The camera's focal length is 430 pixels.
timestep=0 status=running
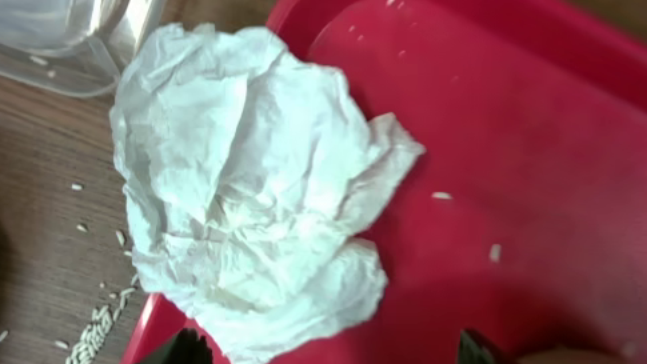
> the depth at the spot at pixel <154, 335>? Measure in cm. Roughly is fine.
17cm
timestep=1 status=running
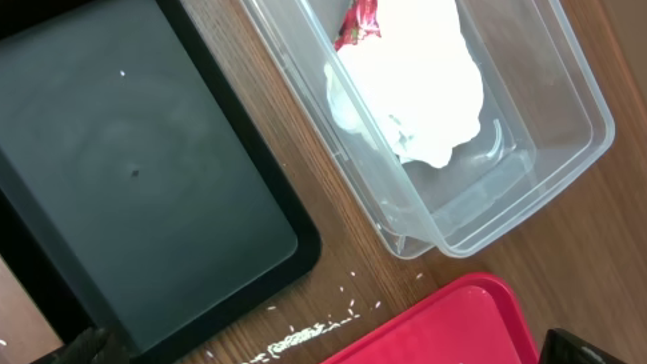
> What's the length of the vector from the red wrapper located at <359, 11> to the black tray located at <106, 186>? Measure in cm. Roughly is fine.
25cm
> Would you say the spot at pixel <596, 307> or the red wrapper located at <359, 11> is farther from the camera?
The spot at pixel <596, 307>
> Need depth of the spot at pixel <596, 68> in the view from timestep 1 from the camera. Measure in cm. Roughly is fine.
47cm
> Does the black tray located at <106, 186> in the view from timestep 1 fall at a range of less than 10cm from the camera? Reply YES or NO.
NO
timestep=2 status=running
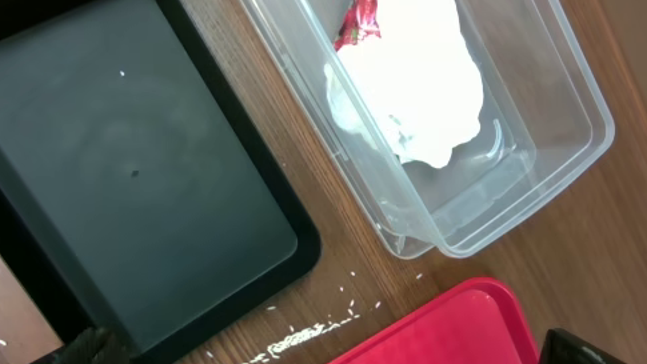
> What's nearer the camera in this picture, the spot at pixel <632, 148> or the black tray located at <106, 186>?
The black tray located at <106, 186>
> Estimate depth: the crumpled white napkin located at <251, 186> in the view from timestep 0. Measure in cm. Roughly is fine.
14cm
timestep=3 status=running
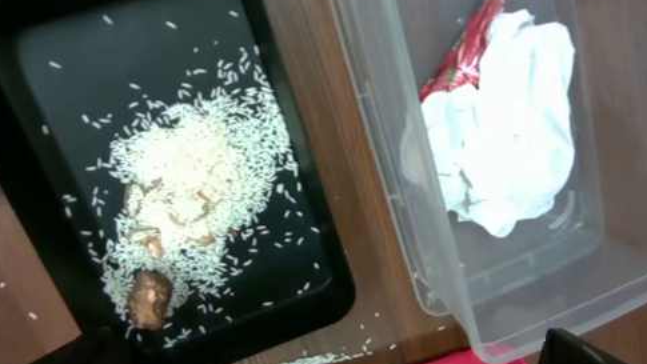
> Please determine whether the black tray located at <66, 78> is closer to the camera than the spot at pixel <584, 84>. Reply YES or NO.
YES
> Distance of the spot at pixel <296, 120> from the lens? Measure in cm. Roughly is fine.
32cm
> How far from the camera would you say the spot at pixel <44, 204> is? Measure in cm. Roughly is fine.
30cm
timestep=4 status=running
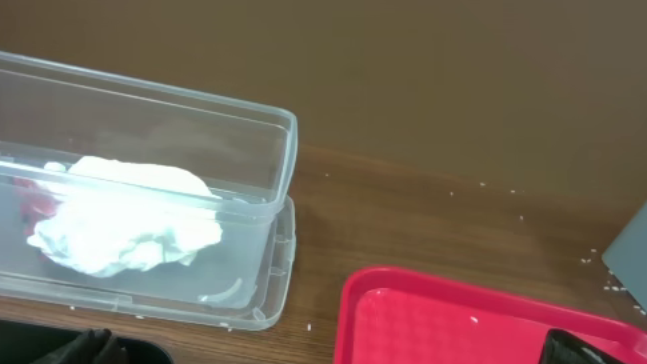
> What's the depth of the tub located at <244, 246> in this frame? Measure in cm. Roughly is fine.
28cm
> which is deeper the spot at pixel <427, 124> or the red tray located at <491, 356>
The spot at pixel <427, 124>
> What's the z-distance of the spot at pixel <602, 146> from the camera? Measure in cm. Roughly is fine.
61cm
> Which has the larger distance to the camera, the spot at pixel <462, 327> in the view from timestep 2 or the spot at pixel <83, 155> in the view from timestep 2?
The spot at pixel <462, 327> in the view from timestep 2
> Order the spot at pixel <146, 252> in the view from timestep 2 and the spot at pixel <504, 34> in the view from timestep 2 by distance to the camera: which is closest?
The spot at pixel <146, 252> in the view from timestep 2
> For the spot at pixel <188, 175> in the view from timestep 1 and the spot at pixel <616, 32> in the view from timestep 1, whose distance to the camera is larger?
The spot at pixel <616, 32> in the view from timestep 1
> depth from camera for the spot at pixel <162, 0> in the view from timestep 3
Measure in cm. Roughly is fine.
29cm
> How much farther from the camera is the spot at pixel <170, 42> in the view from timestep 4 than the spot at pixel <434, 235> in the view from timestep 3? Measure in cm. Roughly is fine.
24cm
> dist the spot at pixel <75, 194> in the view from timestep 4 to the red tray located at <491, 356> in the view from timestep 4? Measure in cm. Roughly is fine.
32cm
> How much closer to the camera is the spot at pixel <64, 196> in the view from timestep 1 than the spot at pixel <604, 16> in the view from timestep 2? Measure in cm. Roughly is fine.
16cm
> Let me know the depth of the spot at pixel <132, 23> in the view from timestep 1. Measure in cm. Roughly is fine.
34cm
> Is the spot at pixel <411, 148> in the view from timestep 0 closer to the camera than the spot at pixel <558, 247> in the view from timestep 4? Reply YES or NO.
YES
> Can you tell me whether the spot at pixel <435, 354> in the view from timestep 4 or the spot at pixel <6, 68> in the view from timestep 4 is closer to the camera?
The spot at pixel <435, 354> in the view from timestep 4
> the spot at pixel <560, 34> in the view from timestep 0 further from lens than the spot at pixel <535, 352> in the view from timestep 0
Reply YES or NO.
NO
